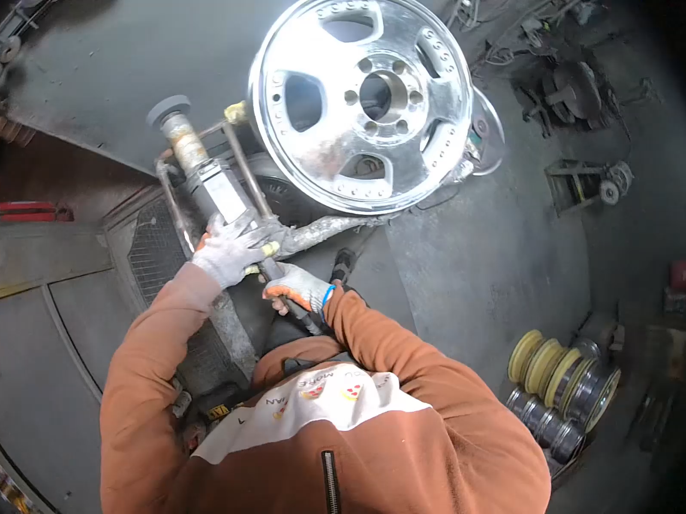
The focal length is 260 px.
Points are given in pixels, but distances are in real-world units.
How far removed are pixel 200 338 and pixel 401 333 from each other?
1144 mm

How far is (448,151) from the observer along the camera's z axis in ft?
1.659

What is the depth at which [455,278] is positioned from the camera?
1360 mm

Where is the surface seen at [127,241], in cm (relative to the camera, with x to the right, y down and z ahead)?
(-108.6, -8.6, 100.6)

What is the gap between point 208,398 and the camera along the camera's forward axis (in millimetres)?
1102

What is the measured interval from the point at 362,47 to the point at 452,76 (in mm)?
215

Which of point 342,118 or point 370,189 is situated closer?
point 342,118

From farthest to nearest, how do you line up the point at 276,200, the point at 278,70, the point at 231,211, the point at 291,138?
the point at 276,200 → the point at 231,211 → the point at 291,138 → the point at 278,70

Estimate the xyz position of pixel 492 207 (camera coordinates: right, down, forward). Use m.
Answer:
(0.883, -0.289, 1.343)

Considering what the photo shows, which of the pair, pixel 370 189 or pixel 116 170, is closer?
pixel 370 189

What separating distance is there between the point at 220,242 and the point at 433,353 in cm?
35.9

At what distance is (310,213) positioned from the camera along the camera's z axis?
2.980 feet

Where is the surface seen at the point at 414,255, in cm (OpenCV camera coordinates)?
(35.9, -0.9, 129.5)

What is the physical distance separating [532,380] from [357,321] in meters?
1.593

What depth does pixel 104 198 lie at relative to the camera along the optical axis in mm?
924

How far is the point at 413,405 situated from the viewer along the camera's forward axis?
23.1 centimetres

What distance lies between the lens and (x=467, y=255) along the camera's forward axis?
4.422 feet

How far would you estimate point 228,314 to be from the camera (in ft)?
3.755

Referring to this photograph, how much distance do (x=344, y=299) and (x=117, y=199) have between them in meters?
1.311

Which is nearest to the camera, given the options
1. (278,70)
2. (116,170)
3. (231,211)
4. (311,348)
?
(278,70)

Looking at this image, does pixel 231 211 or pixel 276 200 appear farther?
pixel 276 200

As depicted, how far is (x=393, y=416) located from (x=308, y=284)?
0.958 ft

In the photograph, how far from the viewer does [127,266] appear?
1011 millimetres
